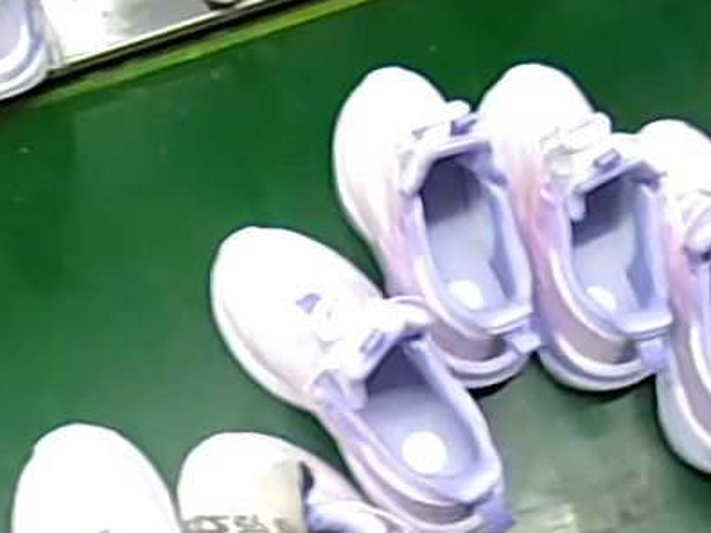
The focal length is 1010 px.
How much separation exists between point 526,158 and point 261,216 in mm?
178

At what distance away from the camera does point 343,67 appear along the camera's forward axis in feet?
2.36

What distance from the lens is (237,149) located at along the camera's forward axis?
0.69 meters

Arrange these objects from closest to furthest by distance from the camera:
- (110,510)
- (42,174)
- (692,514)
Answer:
(110,510)
(692,514)
(42,174)

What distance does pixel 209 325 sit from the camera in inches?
25.16

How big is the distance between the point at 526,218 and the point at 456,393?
12.4cm

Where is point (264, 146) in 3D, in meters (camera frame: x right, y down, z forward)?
(-0.062, -0.083, 0.688)

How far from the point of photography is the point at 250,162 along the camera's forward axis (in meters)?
0.68

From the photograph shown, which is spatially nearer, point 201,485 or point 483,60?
point 201,485

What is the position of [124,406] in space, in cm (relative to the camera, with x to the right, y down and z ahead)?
(-14.0, 8.4, 61.8)

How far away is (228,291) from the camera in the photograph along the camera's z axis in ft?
2.01

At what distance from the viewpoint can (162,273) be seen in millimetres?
650

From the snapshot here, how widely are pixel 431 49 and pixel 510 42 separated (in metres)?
0.06

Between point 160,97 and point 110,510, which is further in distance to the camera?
point 160,97

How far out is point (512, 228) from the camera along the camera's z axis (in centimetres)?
58.2

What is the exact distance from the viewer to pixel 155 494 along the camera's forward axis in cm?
56.7

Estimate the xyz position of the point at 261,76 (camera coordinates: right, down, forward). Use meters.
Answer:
(-0.067, -0.136, 0.712)

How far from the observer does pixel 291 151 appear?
2.251 ft

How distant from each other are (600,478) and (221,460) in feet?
0.71

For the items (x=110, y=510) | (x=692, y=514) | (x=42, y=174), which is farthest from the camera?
(x=42, y=174)

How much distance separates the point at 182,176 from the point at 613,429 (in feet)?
1.03

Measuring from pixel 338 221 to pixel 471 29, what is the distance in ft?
0.63

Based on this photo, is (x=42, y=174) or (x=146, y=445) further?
(x=42, y=174)
